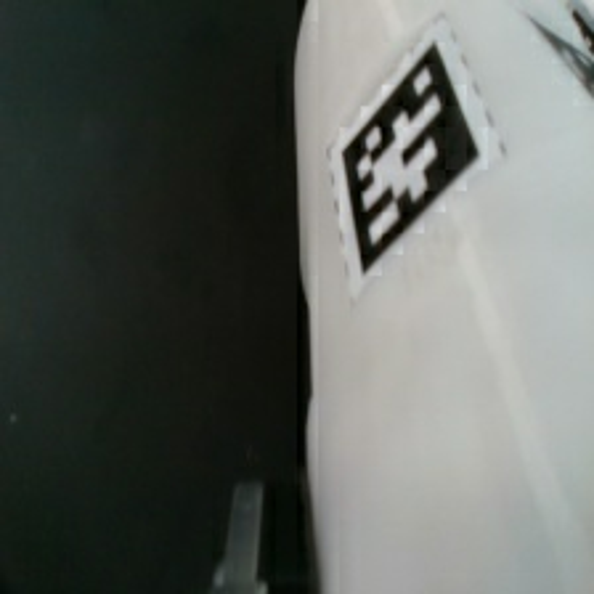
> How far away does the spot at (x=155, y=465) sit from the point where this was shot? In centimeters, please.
about 14.0 centimetres
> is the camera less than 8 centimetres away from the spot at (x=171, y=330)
no
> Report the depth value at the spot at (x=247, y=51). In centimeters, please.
about 17.0 centimetres
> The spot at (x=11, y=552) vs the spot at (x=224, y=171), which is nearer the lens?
the spot at (x=11, y=552)
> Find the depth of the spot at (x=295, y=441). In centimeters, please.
about 15.0 centimetres
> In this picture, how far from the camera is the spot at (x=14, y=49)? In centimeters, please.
about 15.1 centimetres
